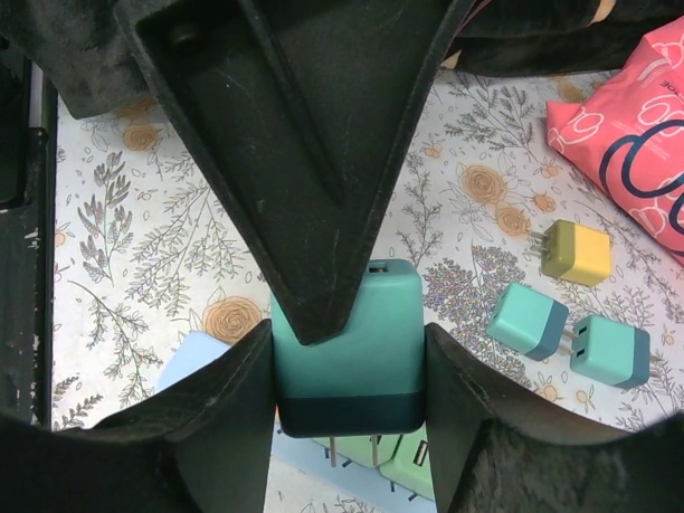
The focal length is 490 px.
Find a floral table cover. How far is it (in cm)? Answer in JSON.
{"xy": [155, 274], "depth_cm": 33.6}
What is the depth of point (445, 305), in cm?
36.0
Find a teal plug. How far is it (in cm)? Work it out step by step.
Pixel: (350, 379)
Edge pixels: (274, 353), (423, 344)
Size in the image = sqrt((423 - 274)**2 + (353 - 344)**2) = 149 px
Real size ~ 3.9 cm
Depth = focal length * real size / size in the image = 490 * 3.9 / 149 = 12.8 cm
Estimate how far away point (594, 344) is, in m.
0.336
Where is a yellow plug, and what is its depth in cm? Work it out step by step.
Pixel: (573, 246)
Edge pixels: (567, 279), (580, 225)
Size in the image = sqrt((580 - 567)**2 + (279 - 225)**2) = 56 px
Real size ~ 4.4 cm
Depth = focal length * real size / size in the image = 490 * 4.4 / 56 = 38.5 cm
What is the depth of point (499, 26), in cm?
38.8
